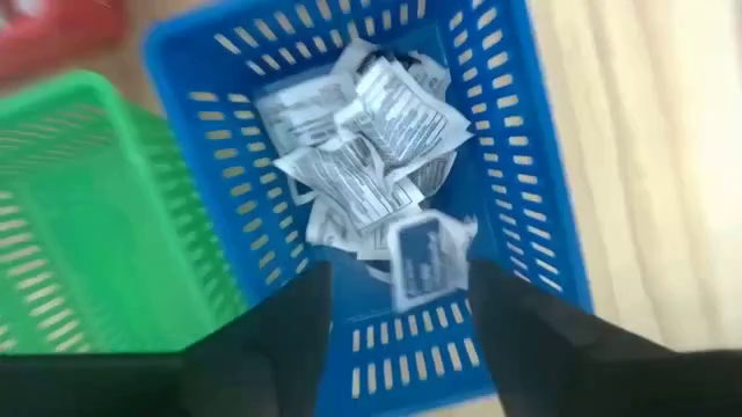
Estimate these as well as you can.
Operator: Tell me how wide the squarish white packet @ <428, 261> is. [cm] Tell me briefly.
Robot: The squarish white packet @ <428, 261> has a width of 3.4 centimeters.
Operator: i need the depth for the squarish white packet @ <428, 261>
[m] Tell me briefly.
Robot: The squarish white packet @ <428, 261> has a depth from the camera of 0.166 meters.
